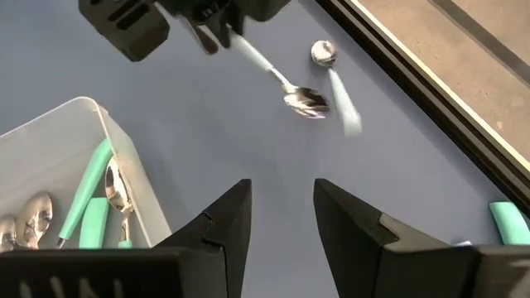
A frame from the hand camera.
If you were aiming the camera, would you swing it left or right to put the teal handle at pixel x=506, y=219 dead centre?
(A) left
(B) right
(B)
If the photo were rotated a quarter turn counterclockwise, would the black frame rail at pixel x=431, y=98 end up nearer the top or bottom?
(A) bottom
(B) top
(B)
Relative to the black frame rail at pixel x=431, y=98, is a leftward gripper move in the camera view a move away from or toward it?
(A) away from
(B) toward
(A)
